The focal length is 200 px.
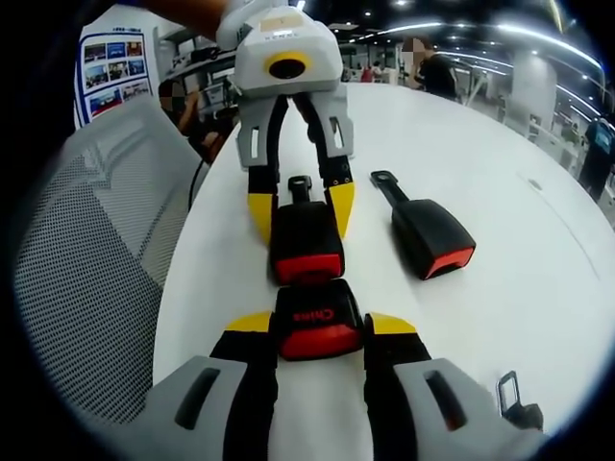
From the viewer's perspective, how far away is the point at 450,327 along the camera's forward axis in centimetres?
10.7

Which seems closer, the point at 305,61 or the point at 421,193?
the point at 305,61

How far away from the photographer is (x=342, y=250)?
0.457 feet

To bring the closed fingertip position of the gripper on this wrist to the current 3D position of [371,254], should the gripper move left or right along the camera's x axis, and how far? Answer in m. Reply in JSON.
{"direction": "right", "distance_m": 0.044}

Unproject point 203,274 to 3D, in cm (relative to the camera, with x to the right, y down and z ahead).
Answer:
(-10.0, 4.4, 16.2)

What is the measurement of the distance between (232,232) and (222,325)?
0.324 feet

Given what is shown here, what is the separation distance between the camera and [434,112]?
55.1 cm

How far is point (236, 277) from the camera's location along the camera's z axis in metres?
0.158

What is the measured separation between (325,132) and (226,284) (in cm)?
15.2

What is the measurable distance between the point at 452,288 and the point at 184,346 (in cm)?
21.3

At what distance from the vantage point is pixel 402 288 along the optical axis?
137 mm

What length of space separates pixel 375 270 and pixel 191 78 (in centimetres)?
295.1

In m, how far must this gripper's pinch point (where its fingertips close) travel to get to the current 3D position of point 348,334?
0.030

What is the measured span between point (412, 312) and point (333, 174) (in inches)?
4.92

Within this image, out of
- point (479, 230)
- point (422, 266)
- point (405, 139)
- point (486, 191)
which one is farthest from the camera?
point (405, 139)

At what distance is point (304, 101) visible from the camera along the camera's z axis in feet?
0.508

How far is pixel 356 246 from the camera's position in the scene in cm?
17.1

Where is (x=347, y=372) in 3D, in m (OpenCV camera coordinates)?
(0.020, 0.089, 0.099)

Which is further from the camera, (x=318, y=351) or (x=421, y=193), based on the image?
(x=421, y=193)

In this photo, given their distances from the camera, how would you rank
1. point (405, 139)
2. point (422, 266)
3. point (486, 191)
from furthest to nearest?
point (405, 139)
point (486, 191)
point (422, 266)

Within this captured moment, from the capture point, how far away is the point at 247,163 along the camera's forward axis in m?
0.159

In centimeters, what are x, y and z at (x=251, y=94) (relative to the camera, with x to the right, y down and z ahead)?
(-4.7, -9.9, 12.5)

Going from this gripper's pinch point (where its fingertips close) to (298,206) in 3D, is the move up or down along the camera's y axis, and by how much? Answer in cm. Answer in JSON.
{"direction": "up", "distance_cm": 7.8}

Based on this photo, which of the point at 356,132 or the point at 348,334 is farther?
the point at 356,132

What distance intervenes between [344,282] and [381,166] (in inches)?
7.90

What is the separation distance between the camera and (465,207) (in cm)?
19.2

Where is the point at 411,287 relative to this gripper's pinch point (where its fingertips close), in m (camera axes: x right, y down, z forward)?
(0.070, -0.015, 0.011)
